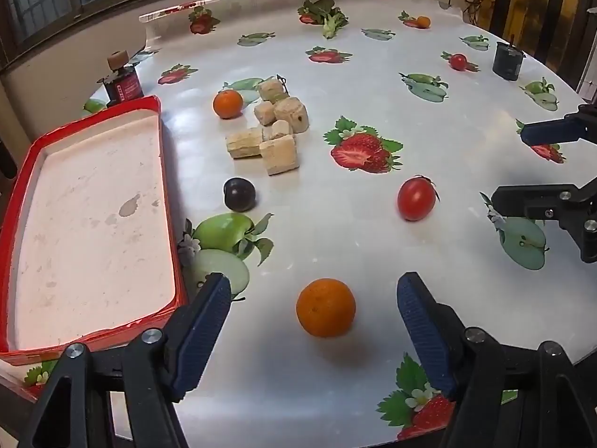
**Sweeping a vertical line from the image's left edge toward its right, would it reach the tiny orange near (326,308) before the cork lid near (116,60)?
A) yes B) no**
B) no

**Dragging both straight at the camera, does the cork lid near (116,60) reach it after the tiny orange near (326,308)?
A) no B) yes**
B) yes

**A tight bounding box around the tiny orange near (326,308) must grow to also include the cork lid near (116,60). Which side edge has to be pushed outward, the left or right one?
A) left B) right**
A) left

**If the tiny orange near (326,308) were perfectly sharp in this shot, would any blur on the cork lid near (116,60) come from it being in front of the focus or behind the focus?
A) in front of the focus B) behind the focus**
B) behind the focus

